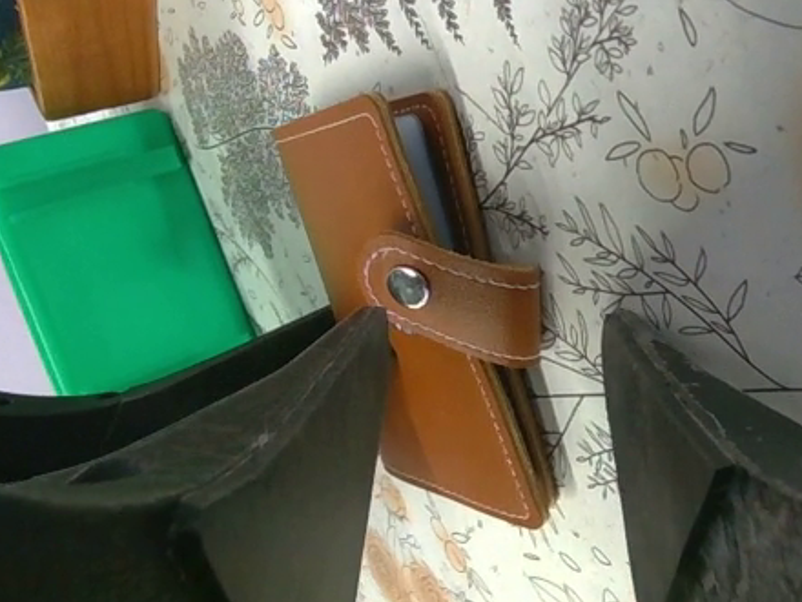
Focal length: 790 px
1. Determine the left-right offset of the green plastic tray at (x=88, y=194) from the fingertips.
To be in line with the green plastic tray, the fingertips should slide 171 mm left.
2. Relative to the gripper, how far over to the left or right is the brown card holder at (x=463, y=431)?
The left-right offset of the brown card holder with respect to the end effector is 8 mm left.
